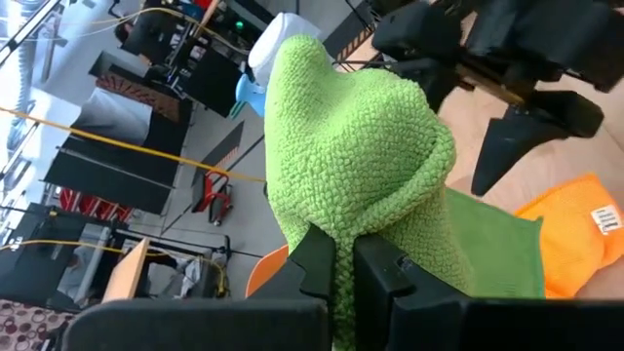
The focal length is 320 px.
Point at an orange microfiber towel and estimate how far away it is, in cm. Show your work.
Location: (579, 250)
Opposite edges: (559, 187), (591, 275)
Span in pixels = sqrt((591 - 559)^2 + (275 - 187)^2) = 94 px
Real span ≈ 8.1 cm
Distance from the camera = focal length * real span / span in pixels = 320 * 8.1 / 94 = 27.6 cm
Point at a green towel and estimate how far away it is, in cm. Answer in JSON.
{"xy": [361, 146], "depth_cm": 9.3}
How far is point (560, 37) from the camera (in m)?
0.19
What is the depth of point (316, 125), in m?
0.10
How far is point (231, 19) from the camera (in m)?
4.63
